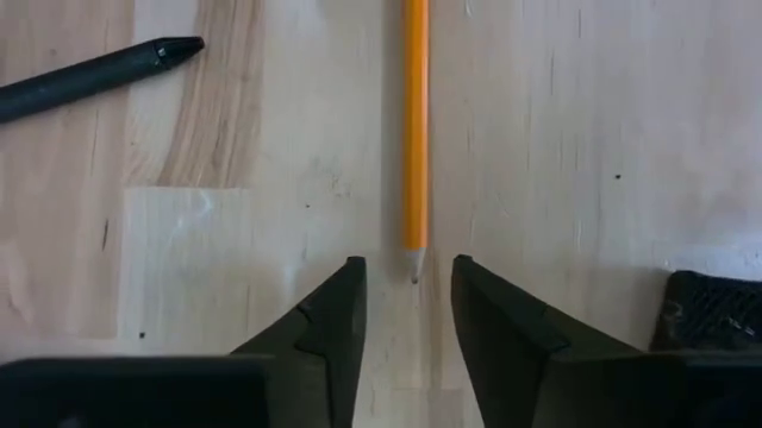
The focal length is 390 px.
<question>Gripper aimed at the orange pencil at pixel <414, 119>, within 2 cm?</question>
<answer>no</answer>
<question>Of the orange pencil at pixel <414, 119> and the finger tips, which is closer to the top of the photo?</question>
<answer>the orange pencil at pixel <414, 119></answer>
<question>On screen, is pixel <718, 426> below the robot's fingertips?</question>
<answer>yes</answer>
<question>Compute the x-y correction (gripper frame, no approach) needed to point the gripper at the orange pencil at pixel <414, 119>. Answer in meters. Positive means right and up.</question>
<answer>(0.001, 0.039)</answer>
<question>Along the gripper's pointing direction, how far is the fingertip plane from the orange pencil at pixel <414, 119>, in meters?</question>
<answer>0.037</answer>
